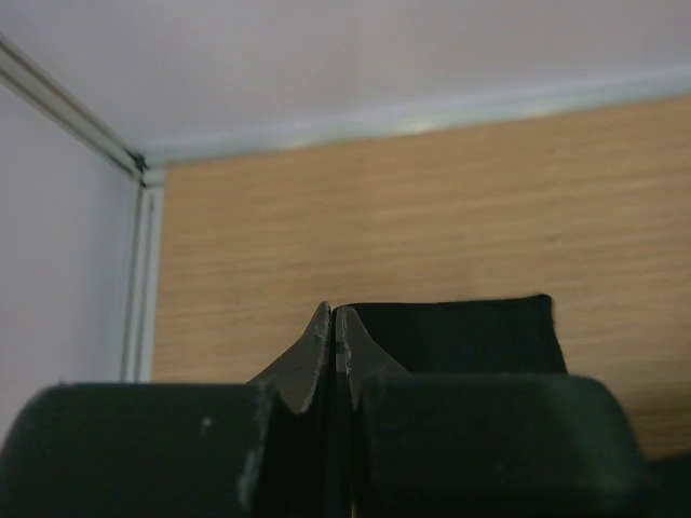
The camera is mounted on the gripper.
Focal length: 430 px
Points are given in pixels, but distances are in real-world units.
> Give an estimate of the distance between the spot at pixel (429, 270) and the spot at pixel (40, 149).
Approx. 46.3 centimeters.
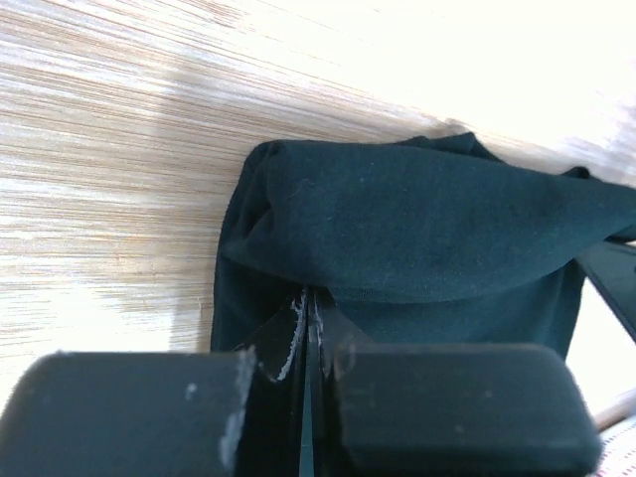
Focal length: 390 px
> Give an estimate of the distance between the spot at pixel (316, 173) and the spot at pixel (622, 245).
Approx. 20.2 centimeters.
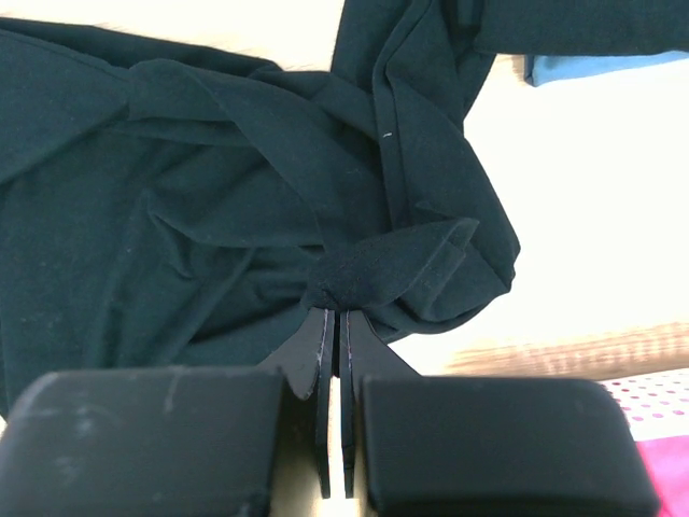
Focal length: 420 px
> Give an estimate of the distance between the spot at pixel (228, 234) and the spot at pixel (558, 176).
Approx. 22.3 centimeters.
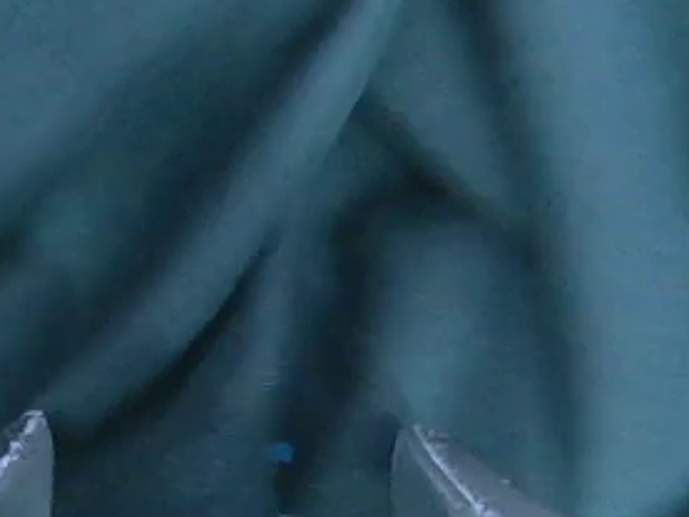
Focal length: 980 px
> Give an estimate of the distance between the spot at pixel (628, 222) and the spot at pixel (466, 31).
Approx. 4.3 centimeters.
